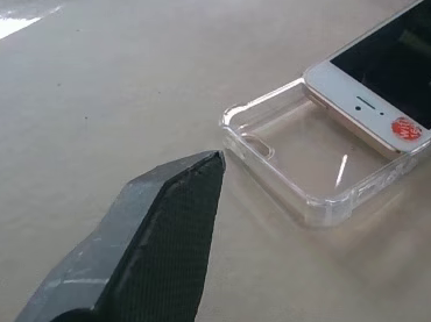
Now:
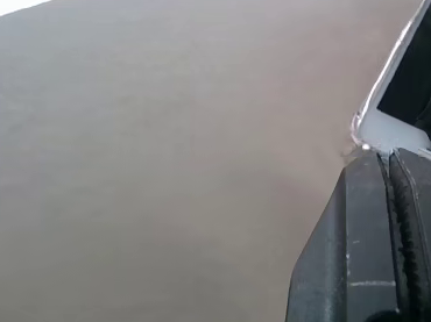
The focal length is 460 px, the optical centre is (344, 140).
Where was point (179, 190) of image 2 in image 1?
[114, 178]
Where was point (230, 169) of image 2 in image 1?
[156, 155]
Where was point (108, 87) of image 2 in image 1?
[44, 110]
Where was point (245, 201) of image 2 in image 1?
hidden
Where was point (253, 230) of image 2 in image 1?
hidden
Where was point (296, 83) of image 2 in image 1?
[208, 78]
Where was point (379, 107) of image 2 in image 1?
moved
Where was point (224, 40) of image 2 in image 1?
[141, 54]
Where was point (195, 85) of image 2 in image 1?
[119, 95]
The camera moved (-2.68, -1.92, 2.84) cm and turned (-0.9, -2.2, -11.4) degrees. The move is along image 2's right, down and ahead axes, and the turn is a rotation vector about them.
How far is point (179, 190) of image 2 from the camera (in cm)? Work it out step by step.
In image 1: (114, 178)
Lens distortion: small
Corrected for the turn = (114, 178) rotated by (0.9, 2.2, 11.4) degrees = (133, 127)
Disparity in y = 127 − 190 = -63 px
Pixels from centre = 127 − 140 = -13 px
Depth = (focal length × move down − pixels from centre × move ahead) / disparity = (460 × (-1.92) − (-13) × 2.84) / (-63) = (-883.2 − (-36.92)) / (-63) = -846.28 / (-63) = 13.4 cm
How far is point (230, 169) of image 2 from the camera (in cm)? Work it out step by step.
In image 1: (156, 155)
Lens distortion: small
Corrected for the turn = (156, 155) rotated by (0.9, 2.2, 11.4) degrees = (178, 112)
Disparity in y = 112 − 169 = -57 px
Pixels from centre = 112 − 140 = -28 px
Depth = (focal length × move down − pixels from centre × move ahead) / disparity = (460 × (-1.92) − (-28) × 2.84) / (-57) = (-883.2 − (-79.52)) / (-57) = -803.68 / (-57) = 14.1 cm
